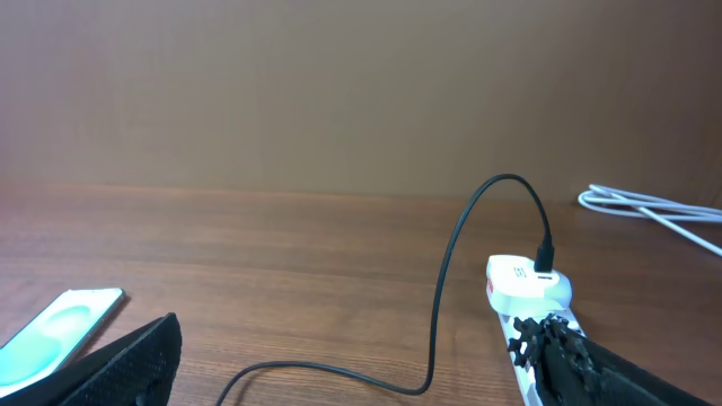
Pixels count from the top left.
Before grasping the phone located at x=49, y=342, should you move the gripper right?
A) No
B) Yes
A
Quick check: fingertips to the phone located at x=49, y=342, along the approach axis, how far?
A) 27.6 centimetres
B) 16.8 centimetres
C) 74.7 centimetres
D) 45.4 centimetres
B
